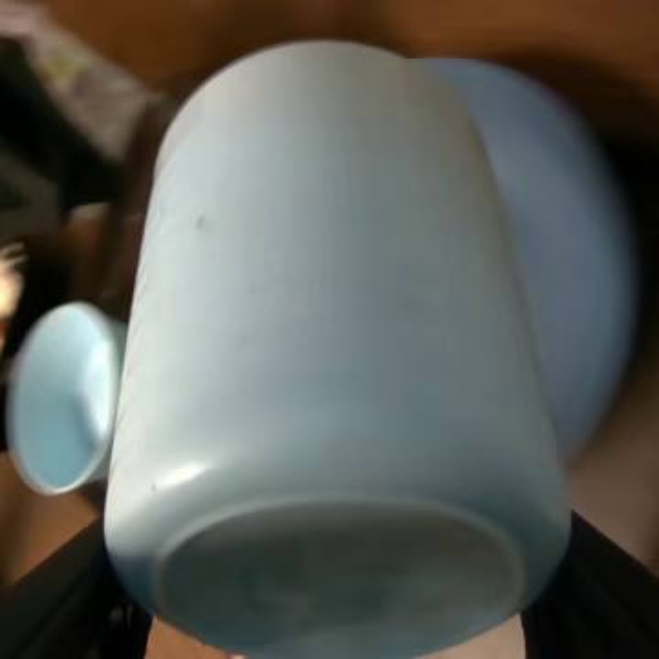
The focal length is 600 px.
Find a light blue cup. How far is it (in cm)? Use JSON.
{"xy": [63, 392], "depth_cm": 42.8}
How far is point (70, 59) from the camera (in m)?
0.405
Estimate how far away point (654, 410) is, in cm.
22.3
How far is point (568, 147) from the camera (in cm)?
21.1
